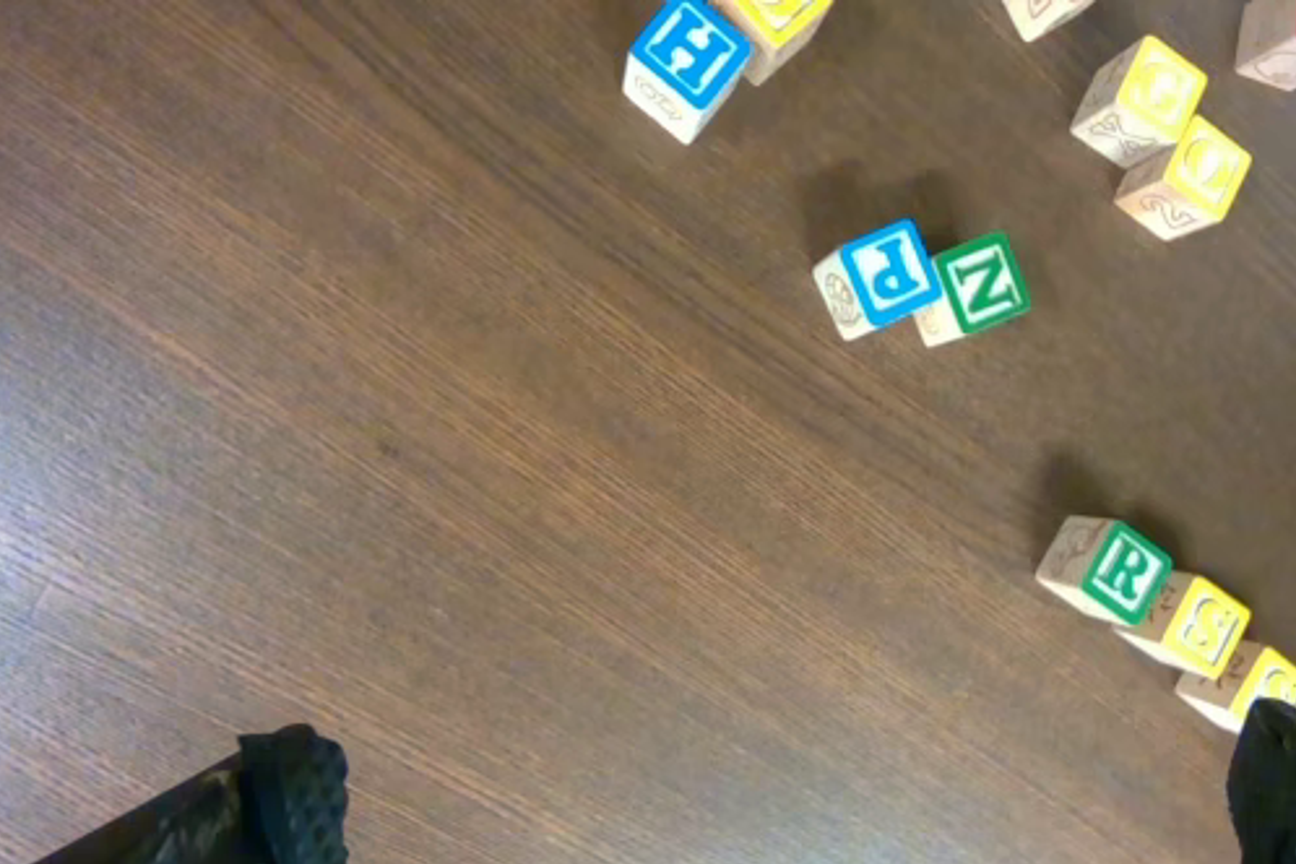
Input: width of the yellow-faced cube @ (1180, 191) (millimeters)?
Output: 34
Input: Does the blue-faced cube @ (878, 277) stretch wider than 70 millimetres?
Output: Nope
